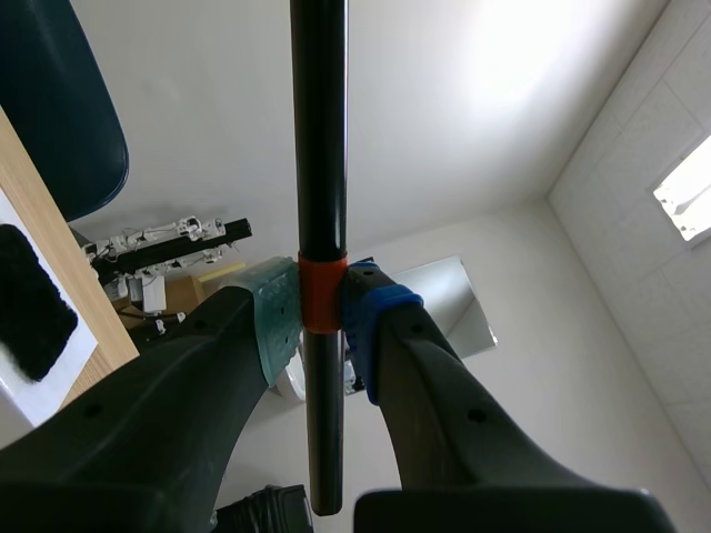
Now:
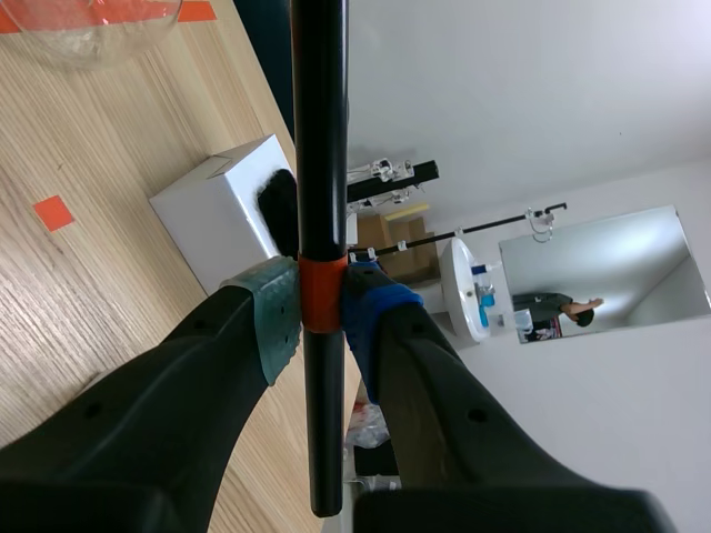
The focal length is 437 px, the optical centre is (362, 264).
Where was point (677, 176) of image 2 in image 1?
[458, 231]
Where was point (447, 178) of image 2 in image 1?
[259, 236]
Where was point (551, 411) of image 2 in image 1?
[379, 458]
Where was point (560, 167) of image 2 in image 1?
[366, 224]
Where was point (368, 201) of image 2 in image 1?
[176, 262]
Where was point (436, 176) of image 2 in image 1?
[249, 234]
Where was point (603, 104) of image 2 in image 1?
[396, 170]
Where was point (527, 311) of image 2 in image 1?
[348, 362]
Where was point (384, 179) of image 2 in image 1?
[193, 238]
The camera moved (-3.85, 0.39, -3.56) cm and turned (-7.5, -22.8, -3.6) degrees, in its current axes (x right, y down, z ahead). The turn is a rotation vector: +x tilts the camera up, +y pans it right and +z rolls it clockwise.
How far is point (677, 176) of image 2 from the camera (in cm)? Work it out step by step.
Match in image 1: (458, 231)
Lens distortion: small
Without the rotation = (458, 231) rotated by (7.5, 22.8, 3.6) degrees = (679, 173)
Shift in y = 173 - 176 = -3 px, too small to triangulate
Estimated depth ≈ 239.5 cm
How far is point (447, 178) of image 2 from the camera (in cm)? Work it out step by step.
Match in image 1: (259, 236)
Lens distortion: small
Without the rotation = (259, 236) rotated by (7.5, 22.8, 3.6) degrees = (439, 177)
Shift in x = 439 - 447 = -8 px, too small to triangulate
Estimated depth ≈ 231.9 cm
